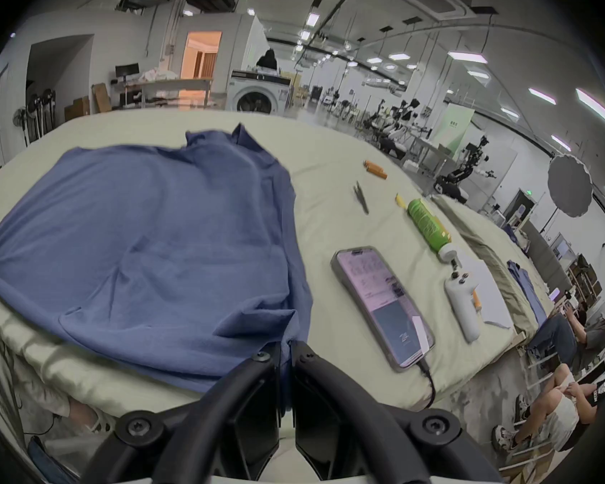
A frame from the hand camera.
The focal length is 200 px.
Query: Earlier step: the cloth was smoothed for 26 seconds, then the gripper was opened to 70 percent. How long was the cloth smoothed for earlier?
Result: 26 seconds
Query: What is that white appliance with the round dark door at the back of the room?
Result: A front-loading washing machine
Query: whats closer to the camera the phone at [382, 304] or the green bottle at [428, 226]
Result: The phone
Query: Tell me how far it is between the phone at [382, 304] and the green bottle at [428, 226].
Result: 27.9 centimetres
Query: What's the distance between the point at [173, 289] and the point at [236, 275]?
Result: 6.9 centimetres
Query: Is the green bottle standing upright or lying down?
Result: Lying on its side
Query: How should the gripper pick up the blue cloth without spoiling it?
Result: Pinch an edge gently and lift slowly
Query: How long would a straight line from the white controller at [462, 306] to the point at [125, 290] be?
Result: 45.5 centimetres
